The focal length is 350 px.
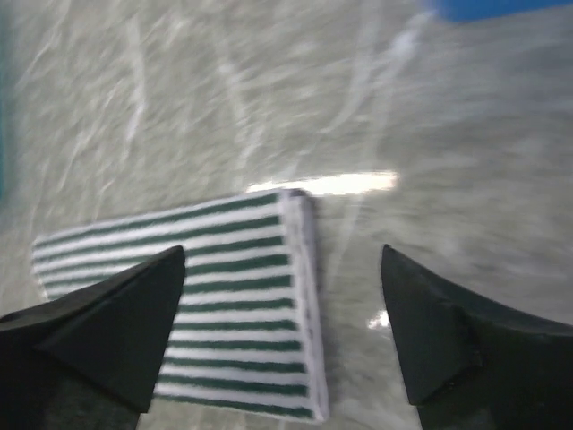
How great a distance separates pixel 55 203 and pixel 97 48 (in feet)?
0.650

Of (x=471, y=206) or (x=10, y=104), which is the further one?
(x=10, y=104)

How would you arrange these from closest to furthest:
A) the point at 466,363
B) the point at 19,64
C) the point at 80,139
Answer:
the point at 466,363, the point at 80,139, the point at 19,64

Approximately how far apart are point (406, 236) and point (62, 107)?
438mm

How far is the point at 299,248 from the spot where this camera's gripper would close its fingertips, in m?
0.112

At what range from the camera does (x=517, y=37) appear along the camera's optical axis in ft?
0.676

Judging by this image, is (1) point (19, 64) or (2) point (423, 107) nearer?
(2) point (423, 107)

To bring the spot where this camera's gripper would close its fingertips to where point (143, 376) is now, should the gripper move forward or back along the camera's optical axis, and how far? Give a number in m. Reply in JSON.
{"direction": "back", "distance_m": 0.039}

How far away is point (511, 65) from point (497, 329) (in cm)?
20.1

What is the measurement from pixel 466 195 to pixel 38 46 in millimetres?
541

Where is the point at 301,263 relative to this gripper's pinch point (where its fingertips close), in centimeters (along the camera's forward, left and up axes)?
(11.0, -1.1, -1.8)

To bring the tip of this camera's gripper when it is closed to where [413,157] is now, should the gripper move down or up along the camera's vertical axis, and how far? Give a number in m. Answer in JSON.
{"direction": "up", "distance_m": 0.056}

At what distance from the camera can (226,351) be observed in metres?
0.289

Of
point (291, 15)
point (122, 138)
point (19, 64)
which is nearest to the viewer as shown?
point (291, 15)

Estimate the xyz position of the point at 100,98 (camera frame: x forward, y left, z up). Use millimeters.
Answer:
(395, 219, 130)

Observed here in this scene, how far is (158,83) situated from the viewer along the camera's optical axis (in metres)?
0.350

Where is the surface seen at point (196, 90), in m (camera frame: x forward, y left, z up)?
(0.326, 0.091, 0.114)

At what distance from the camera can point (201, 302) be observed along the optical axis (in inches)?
11.82

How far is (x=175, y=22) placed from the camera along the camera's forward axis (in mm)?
337

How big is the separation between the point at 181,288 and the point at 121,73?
0.326m

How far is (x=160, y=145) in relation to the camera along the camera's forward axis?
35.0 cm

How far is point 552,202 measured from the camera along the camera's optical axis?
20.0cm

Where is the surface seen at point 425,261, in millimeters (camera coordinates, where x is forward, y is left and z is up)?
(234, -88, -32)

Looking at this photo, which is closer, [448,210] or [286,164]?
[448,210]

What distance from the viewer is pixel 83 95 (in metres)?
0.410

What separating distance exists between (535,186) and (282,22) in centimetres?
21.9

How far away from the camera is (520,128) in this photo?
0.677 feet
